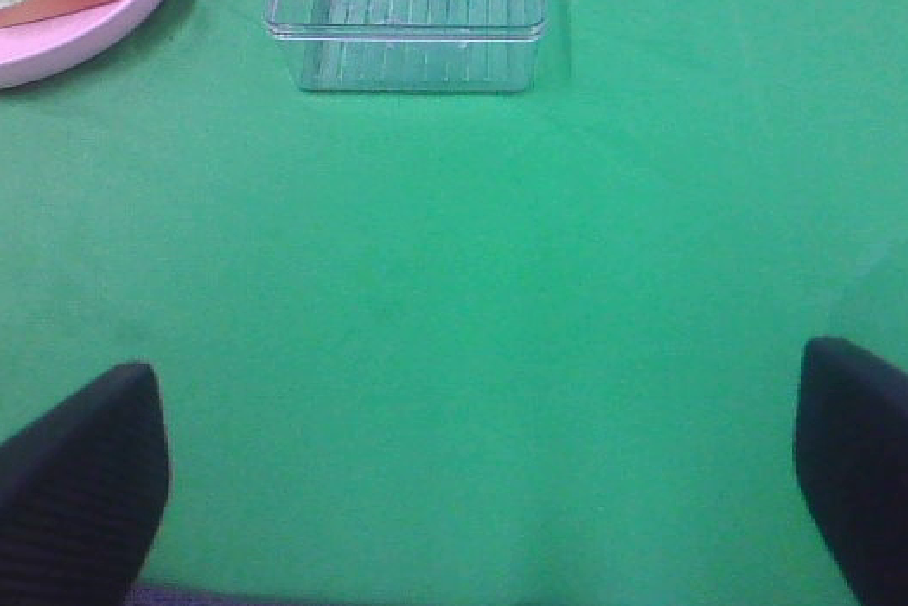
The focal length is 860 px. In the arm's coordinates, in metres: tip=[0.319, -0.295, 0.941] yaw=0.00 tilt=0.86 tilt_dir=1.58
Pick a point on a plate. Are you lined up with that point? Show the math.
Plate: at (12, 56)
Spot straight below the gripper: (465, 566)
Error right in the image ≈ -0.218 m
Error up in the image ≈ 0.231 m
Image right, in the arm's axes = (cos(yaw), sin(yaw)) = (cos(0.00), sin(0.00)) = (1.000, 0.000)
Image up, in the arm's axes = (-sin(yaw), cos(yaw)) = (0.000, 1.000)
Move = error right × image right + error up × image up = -0.218 × (1.000, 0.000) + 0.231 × (0.000, 1.000) = (-0.218, 0.231) m
Target = tip + move = (0.319, -0.295) + (-0.218, 0.231) = (0.101, -0.064) m
Length of the move = √((-0.218)² + 0.231²) = 0.318 m
Lined up (within 0.02 m)? 0.318 ≥ 0.02, so no
